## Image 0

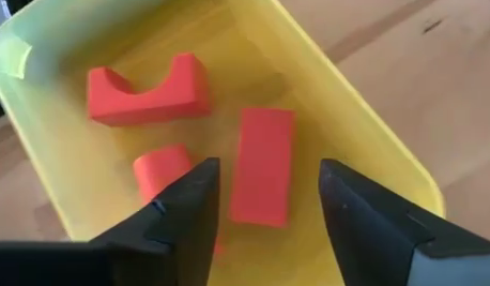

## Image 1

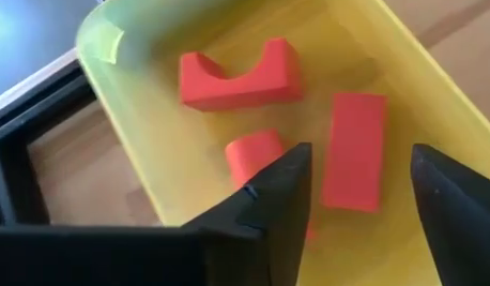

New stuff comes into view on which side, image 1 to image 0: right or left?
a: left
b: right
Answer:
b: right
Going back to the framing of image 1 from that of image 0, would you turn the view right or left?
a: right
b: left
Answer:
b: left
